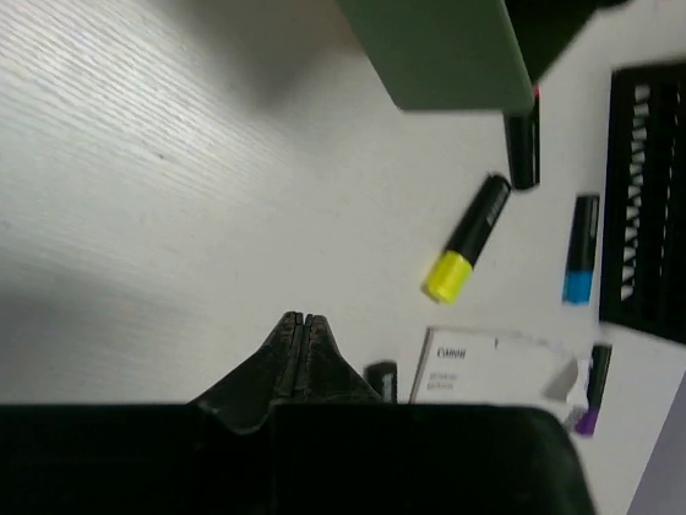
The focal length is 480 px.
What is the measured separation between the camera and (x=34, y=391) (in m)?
0.22

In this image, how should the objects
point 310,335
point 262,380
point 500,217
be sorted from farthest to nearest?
point 500,217 > point 310,335 > point 262,380

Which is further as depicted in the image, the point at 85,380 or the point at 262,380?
the point at 85,380

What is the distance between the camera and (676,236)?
44.3cm

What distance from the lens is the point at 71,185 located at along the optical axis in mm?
213

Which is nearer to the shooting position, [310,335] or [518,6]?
[310,335]

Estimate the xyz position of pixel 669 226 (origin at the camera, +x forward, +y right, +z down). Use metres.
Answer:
(0.446, 0.296, -0.028)

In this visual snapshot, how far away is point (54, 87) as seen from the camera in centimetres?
20.2

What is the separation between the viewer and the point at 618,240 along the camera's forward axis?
48.6cm

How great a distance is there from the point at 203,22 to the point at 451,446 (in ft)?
0.82

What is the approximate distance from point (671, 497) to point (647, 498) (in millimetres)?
31

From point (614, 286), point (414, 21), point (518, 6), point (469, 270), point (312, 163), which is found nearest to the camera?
point (414, 21)

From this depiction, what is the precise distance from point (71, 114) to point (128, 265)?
7.3 centimetres

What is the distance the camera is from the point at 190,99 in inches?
9.30

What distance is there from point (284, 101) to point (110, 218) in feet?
0.36

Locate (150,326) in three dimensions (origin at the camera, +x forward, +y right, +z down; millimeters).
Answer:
(246, -101, 36)

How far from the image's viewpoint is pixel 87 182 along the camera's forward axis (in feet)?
0.71

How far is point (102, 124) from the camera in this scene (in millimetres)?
215

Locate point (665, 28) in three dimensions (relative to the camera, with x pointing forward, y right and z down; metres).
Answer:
(0.481, 0.312, -0.221)

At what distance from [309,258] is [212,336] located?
0.243 ft

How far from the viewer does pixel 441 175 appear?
34.7cm

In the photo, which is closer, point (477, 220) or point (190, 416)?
point (190, 416)

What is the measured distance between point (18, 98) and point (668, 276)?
1.706 ft
